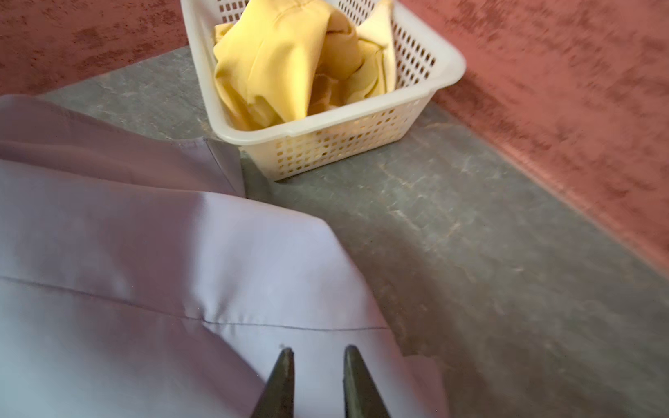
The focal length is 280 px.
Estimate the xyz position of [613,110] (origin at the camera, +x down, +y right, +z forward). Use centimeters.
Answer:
(-8.9, 26.9, 28.8)

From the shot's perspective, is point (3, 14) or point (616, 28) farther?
point (3, 14)

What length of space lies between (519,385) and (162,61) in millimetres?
659

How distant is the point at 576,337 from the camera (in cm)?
25.8

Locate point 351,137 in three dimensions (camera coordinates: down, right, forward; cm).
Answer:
(-7.6, 1.8, 31.7)

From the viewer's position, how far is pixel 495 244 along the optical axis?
30.5cm

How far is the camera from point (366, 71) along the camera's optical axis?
0.368 m

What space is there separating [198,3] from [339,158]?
0.315 meters

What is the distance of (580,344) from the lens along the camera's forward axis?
255 millimetres

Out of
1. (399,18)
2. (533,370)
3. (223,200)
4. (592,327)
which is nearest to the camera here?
(223,200)

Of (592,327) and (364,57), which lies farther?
(364,57)

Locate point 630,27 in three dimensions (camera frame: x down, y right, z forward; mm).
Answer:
(-144, 250, 253)

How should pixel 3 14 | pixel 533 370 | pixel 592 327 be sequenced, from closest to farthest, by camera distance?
1. pixel 533 370
2. pixel 592 327
3. pixel 3 14

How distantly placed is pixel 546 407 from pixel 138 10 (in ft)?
2.496

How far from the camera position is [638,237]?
31.4 centimetres

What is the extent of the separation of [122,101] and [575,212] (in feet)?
2.120

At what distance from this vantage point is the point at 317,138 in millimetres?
285

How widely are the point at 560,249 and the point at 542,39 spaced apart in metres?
0.206

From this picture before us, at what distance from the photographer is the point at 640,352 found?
0.254m

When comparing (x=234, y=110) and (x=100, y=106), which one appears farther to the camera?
(x=100, y=106)

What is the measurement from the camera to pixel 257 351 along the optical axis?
0.166 metres

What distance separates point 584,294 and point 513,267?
6.1 cm

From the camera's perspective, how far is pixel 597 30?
0.886 ft
